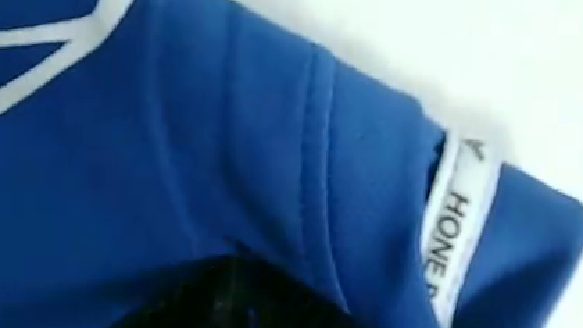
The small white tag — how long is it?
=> Approx. 33 mm
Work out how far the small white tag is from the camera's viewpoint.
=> Approx. 122 mm
